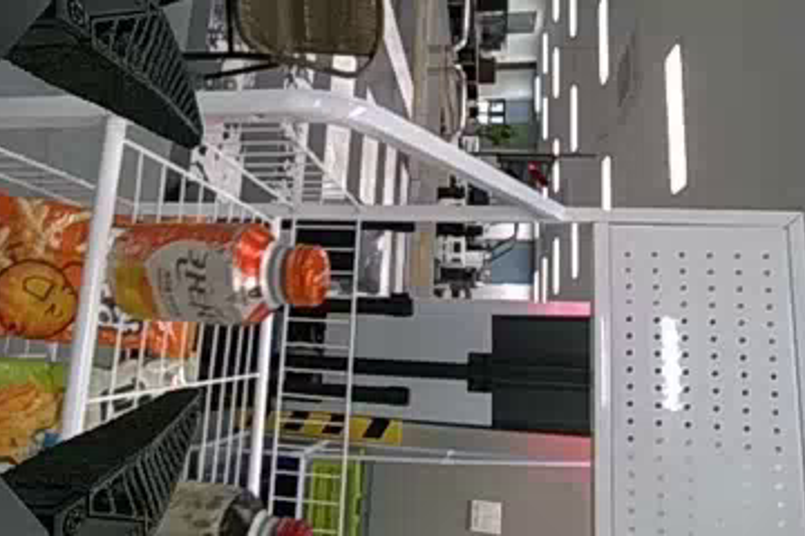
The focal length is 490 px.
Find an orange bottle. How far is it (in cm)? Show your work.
Position in the image: (200, 273)
Edges: (108, 273), (327, 273)
Size in the image = 327 − 108 = 219 px
Physical size ≈ 13.5 cm
Distance = focal length × physical size / size in the image = 490 × 13.5 / 219 = 30.2 cm
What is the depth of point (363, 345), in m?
2.144
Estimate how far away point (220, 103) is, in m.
0.286
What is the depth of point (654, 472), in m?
0.445
